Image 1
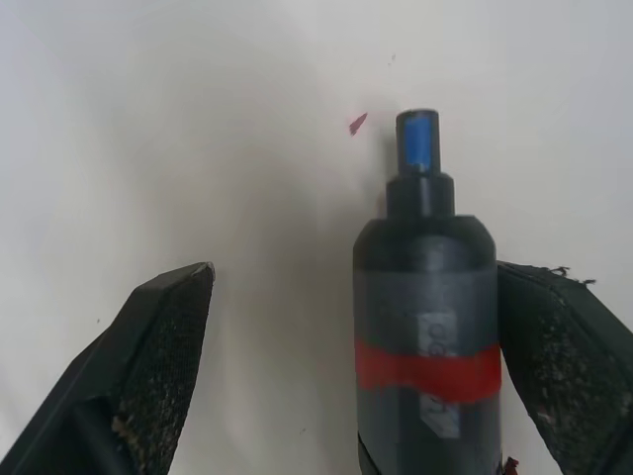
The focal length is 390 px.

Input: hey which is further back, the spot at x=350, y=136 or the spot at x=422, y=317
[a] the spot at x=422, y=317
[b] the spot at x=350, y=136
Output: b
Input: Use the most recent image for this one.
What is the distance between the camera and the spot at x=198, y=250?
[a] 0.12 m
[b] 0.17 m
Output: a
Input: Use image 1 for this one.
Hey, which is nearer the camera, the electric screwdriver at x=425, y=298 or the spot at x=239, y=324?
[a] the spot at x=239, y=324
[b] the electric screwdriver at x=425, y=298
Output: b
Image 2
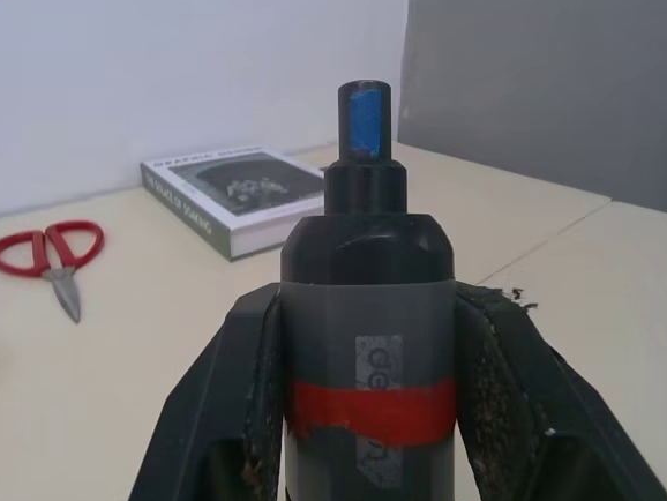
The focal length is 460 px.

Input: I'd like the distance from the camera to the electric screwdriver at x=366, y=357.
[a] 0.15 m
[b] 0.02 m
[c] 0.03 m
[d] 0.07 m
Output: d
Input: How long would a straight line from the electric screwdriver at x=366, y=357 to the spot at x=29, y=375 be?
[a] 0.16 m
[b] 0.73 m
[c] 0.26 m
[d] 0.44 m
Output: c
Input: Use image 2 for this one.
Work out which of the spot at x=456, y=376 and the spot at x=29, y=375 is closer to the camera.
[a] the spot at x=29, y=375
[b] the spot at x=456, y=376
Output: b
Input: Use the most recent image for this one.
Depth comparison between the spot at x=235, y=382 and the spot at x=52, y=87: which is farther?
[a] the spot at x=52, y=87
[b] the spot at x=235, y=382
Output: a
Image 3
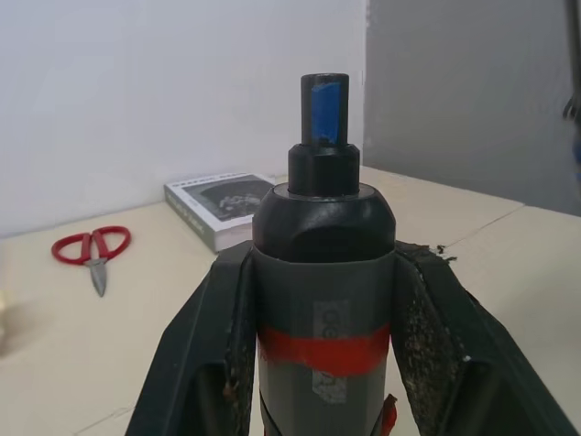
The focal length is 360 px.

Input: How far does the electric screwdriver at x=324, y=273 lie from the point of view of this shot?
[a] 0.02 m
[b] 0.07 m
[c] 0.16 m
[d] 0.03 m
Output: b
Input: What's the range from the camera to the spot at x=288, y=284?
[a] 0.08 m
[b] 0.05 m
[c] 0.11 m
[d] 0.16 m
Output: a
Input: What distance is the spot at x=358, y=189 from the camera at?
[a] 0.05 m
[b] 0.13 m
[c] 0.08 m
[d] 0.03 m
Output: c
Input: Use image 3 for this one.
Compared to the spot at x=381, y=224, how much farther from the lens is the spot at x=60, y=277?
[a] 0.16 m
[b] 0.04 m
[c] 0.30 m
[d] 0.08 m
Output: c
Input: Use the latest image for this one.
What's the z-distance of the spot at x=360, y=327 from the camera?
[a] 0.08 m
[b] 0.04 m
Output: a
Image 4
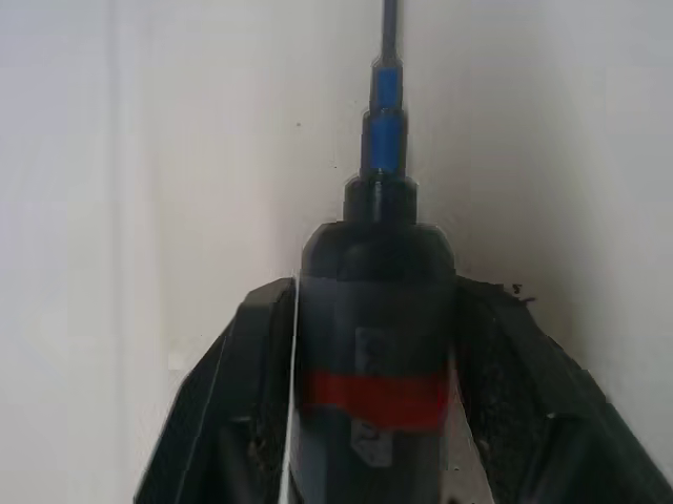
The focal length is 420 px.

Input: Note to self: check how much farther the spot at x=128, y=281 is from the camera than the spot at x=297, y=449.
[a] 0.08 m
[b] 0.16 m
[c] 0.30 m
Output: a
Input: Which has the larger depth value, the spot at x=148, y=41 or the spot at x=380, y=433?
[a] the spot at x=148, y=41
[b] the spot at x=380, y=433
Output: a
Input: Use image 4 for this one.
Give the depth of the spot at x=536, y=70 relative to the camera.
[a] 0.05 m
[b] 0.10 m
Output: b
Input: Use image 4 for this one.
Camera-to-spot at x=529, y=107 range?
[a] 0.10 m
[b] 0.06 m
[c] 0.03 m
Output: a
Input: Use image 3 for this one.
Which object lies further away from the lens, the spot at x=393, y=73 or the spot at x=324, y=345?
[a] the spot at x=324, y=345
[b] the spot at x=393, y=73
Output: b
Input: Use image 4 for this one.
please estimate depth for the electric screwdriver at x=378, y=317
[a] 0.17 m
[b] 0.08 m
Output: b
